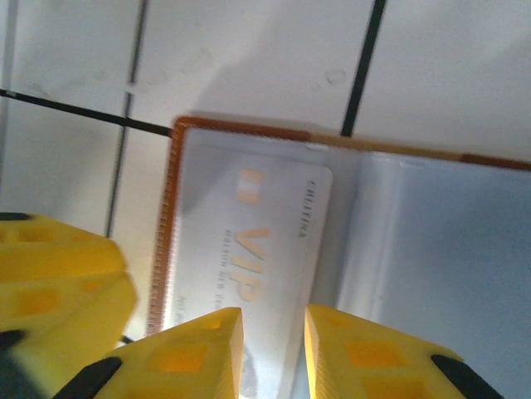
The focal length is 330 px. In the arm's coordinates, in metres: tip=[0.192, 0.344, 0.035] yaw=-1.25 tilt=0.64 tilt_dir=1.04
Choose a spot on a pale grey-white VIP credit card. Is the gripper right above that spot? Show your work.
Pale grey-white VIP credit card: at (250, 219)
Going straight down, the gripper lands at: (294, 306)
Offset right in the picture ~ -0.017 m
Offset up in the picture ~ 0.028 m
Picture right, in the arm's axes = (cos(yaw), sin(yaw)) = (cos(-1.25), sin(-1.25)) = (0.315, -0.949)
Picture up, in the arm's axes = (-sin(yaw), cos(yaw)) = (0.949, 0.315)
Move = offset right * picture right + offset up * picture up = -0.017 * (0.315, -0.949) + 0.028 * (0.949, 0.315) = (0.021, 0.025) m
Goal = tip + move = (0.192, 0.344) + (0.021, 0.025) = (0.213, 0.369) m
Length of the move = sqrt(0.021**2 + 0.025**2) = 0.033 m
Lined up (within 0.02 m)? 0.033 >= 0.02, so no
